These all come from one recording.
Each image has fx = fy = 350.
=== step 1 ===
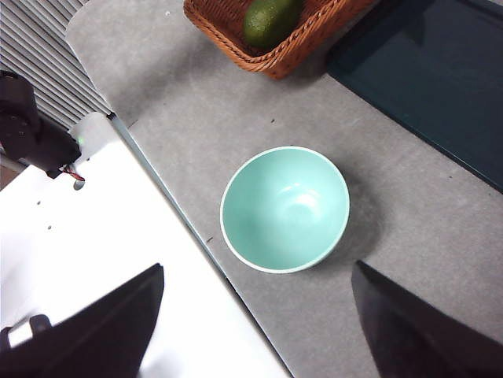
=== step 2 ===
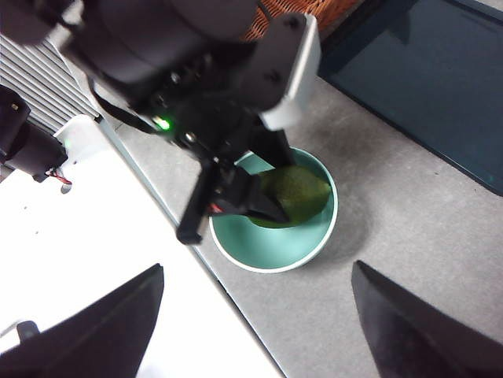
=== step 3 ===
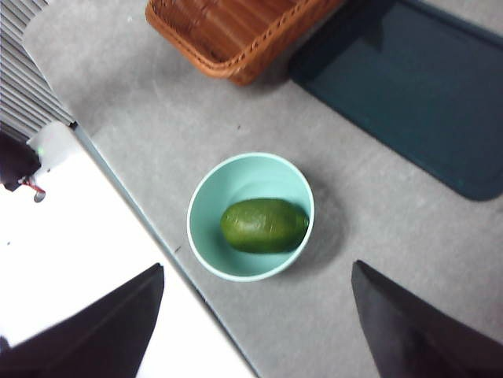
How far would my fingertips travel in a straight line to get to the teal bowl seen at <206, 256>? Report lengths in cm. Approximately 20.6cm.
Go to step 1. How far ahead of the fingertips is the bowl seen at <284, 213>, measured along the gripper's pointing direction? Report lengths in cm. Approximately 23.3cm.
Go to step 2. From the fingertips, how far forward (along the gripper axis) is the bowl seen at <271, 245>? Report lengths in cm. Approximately 20.5cm.
